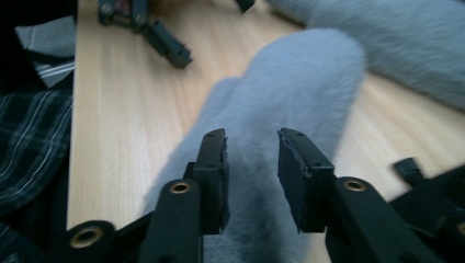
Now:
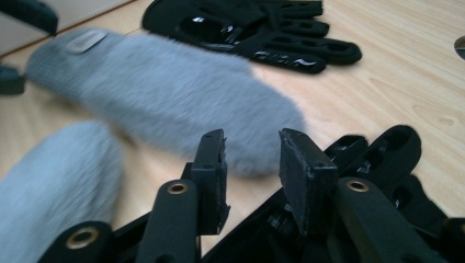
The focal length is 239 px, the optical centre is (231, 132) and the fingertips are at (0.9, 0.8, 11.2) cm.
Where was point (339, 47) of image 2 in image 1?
out of view
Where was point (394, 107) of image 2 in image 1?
out of view
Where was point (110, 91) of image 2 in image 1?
[352, 8]
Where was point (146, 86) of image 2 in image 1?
[391, 9]
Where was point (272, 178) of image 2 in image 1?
out of view
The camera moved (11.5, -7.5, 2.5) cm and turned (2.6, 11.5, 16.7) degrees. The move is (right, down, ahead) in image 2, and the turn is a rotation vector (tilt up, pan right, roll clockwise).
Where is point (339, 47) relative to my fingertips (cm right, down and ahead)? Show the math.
Same point in image 1: out of view, so can't triangulate
Depth ≈ 21.2 cm
Right of the camera = (x - centre x) * depth / focal length = (339 - 231) * 21.2 / 239 = 9.6 cm
Down from the camera = (y - centre y) * depth / focal length = (47 - 132) * 21.2 / 239 = -7.5 cm
From the fingertips = (right, down, depth) - fingertips = (9.6, -7.5, 21.2) - (0.9, 0.8, 11.2) = (8.7, -8.3, 10.0) cm
Would closing now pinch that exact spot? no
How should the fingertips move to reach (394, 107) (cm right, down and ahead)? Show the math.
Same point in image 1: out of view, so can't triangulate
Depth ≈ 18.9 cm
Right of the camera = (x - centre x) * depth / focal length = (394 - 231) * 18.9 / 239 = 12.9 cm
Down from the camera = (y - centre y) * depth / focal length = (107 - 132) * 18.9 / 239 = -2.0 cm
From the fingertips = (right, down, depth) - fingertips = (12.9, -2.0, 18.9) - (0.9, 0.8, 11.2) = (12.0, -2.8, 7.7) cm
Would closing now pinch that exact spot? no
